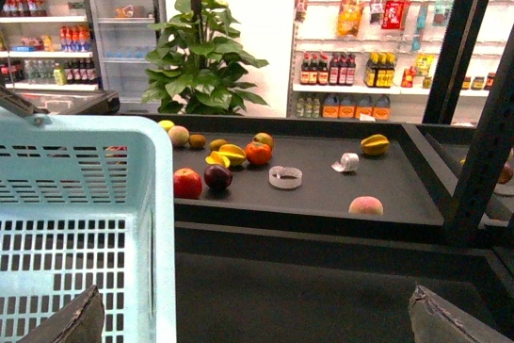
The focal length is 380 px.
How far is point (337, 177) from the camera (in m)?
1.208
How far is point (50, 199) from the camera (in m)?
0.469
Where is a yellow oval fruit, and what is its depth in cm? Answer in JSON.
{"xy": [233, 154], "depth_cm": 128.3}
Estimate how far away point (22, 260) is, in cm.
47.0
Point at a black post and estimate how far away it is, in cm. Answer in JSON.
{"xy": [490, 140], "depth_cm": 67.9}
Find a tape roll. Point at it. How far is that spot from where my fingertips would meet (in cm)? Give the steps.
Where the fingertips would meet: pixel (247, 295), depth ≈ 10.0 cm
Tape roll: pixel (285, 177), depth ≈ 119.6 cm
Ahead = object depth - fingertip depth = 119.6 - 10.0 = 109.6 cm
Right of the fingertips ≈ 20.8 cm
Down from the fingertips ≈ -12.9 cm
Distance = √(ahead² + right² + down²) = √(109.6² + 20.8² + (-12.9)²) = 112.3 cm
